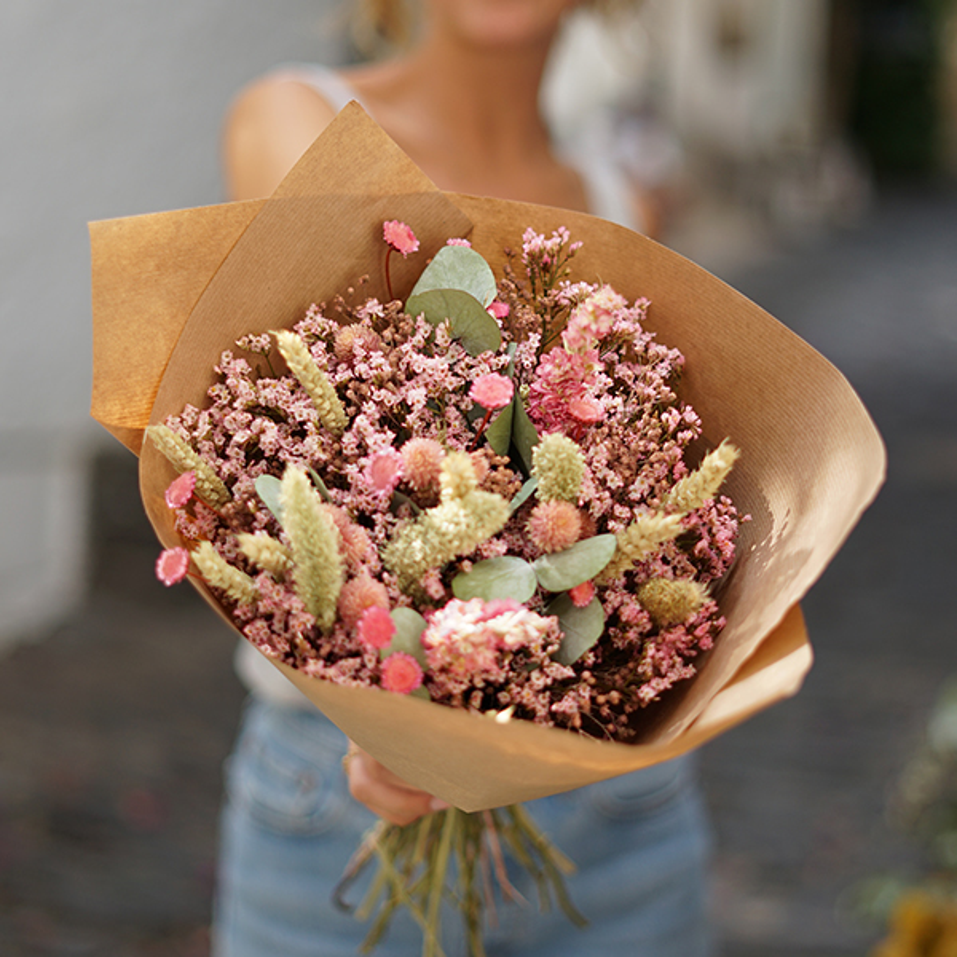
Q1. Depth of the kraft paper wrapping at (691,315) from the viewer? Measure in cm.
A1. 83.1cm.

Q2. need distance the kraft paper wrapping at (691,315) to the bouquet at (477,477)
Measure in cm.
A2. 16.5cm.

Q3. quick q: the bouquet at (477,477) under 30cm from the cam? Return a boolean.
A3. False

